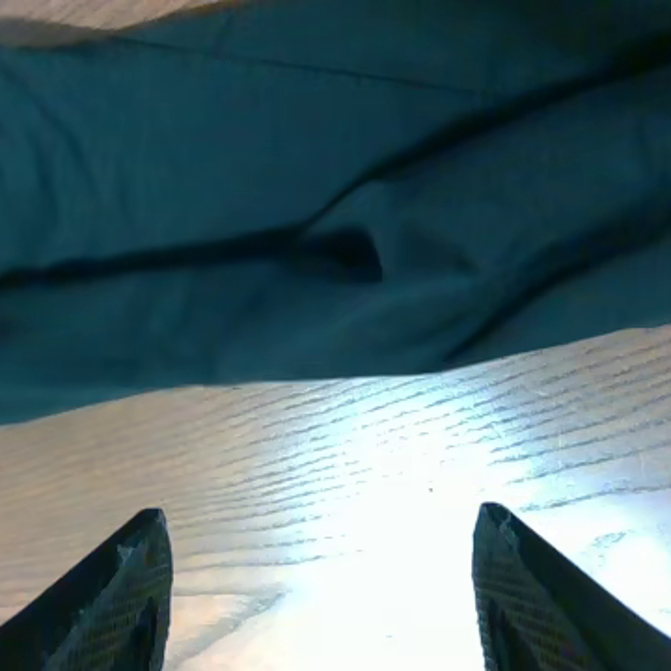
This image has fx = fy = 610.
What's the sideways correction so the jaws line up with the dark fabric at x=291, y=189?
left by 12 millimetres
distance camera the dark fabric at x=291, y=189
about 252 millimetres
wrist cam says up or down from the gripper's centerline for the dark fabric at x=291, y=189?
up
